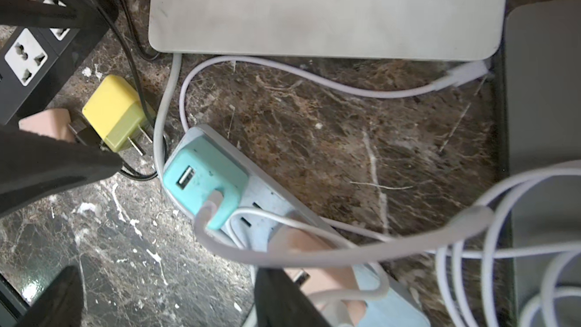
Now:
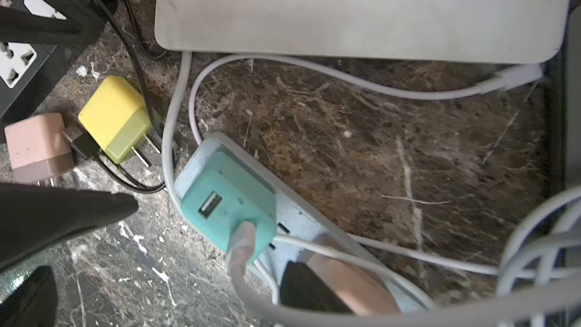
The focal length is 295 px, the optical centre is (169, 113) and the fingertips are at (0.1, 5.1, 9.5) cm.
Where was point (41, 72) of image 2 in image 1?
[51, 72]
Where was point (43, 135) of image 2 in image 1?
[51, 126]
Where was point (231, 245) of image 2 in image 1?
[200, 209]
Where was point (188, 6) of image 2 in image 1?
[177, 14]
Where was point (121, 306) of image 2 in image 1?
[119, 285]
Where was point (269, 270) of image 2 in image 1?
[245, 245]
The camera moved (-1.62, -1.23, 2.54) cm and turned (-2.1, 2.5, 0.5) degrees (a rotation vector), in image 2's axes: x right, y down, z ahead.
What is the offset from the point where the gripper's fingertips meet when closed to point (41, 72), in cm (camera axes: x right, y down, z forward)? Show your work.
Match in image 1: (51, 72)
Lens distortion: small
Corrected for the turn = (51, 72) rotated by (2.1, -2.5, -0.5) degrees = (35, 61)
Disparity in y = 61 − 72 = -11 px
Pixels from centre = 61 − 113 = -52 px
Depth = (focal length × move down − pixels from centre × move ahead) / disparity = (295 × (-1.23) − (-52) × 2.54) / (-11) = (-362.85 − (-132.08)) / (-11) = -230.77 / (-11) = 21.0 cm
Right of the camera ≈ -9.1 cm
Down from the camera ≈ -2.7 cm
From the fingertips = (right, down, depth) − fingertips = (-9.1, -2.7, 21.0) − (0.1, 5.1, 9.5) = (-9.2, -7.8, 11.5) cm
Is that point where the fingertips would close? no
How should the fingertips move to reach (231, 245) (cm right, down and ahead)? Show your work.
Match in image 1: (200, 209)
Lens distortion: small
Corrected for the turn = (200, 209) rotated by (2.1, -2.5, -0.5) degrees = (188, 197)
Disparity in y = 197 − 245 = -48 px
Pixels from centre = 197 − 113 = 84 px
Depth = (focal length × move down − pixels from centre × move ahead) / disparity = (295 × (-1.23) − 84 × 2.54) / (-48) = (-362.85 − 213.36) / (-48) = -576.21 / (-48) = 12.0 cm
Right of the camera ≈ 2.5 cm
Down from the camera ≈ 5.0 cm
From the fingertips = (right, down, depth) − fingertips = (2.5, 5.0, 12.0) − (0.1, 5.1, 9.5) = (2.4, -0.1, 2.5) cm
Is that point where the fingertips would close? no
